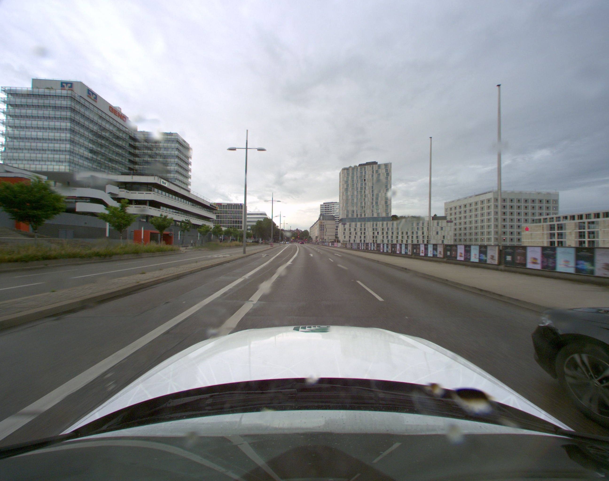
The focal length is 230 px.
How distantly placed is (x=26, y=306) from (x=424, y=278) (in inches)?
486

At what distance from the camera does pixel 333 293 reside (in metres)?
6.77

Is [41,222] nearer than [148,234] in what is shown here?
Yes

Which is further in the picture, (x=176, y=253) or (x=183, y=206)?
(x=183, y=206)

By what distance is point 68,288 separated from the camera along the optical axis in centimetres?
815

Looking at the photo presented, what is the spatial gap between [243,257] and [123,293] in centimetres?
1556

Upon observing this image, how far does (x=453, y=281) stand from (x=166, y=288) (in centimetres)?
1018

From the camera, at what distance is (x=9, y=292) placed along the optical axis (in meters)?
7.54

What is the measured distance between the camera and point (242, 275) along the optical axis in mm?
10773

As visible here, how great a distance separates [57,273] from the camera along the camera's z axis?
1290 cm

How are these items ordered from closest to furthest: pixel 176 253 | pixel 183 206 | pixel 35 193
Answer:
pixel 35 193, pixel 176 253, pixel 183 206

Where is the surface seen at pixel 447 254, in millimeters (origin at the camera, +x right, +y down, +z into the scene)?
(8576, 908, 14113)

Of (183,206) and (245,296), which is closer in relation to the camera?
(245,296)

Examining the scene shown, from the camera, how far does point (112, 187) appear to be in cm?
5378

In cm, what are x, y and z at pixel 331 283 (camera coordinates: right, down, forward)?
(86, 165, 851)

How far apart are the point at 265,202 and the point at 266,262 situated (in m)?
45.5

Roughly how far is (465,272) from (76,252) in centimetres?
2629

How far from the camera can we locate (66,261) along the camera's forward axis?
17019 mm

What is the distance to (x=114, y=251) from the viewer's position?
21.7 metres

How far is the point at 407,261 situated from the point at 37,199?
2612 centimetres

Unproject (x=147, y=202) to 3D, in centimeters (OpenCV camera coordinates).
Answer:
(-4207, -939, 5944)

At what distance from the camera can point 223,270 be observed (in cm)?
1311

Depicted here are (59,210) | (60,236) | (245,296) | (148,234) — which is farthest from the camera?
(148,234)
